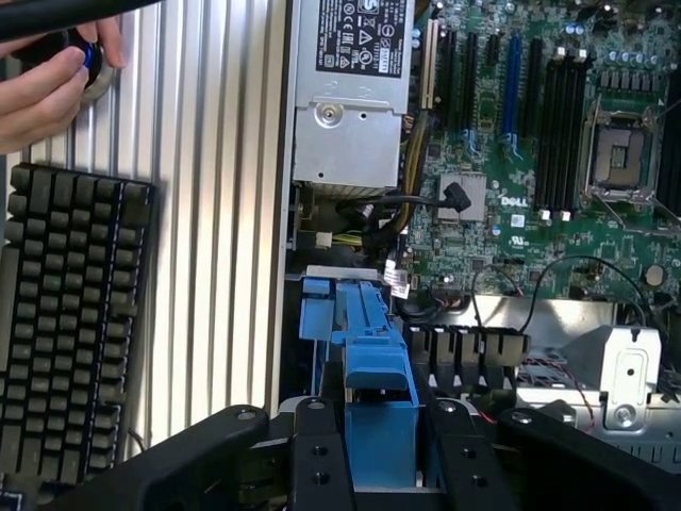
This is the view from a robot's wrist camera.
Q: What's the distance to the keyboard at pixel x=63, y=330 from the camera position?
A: 15.1 inches
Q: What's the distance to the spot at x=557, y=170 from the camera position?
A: 16.0 inches
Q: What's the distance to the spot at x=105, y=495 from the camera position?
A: 2.9 inches
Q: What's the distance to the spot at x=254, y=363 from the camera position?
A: 16.8 inches
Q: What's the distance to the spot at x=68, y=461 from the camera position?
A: 15.3 inches
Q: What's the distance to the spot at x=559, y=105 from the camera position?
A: 15.7 inches
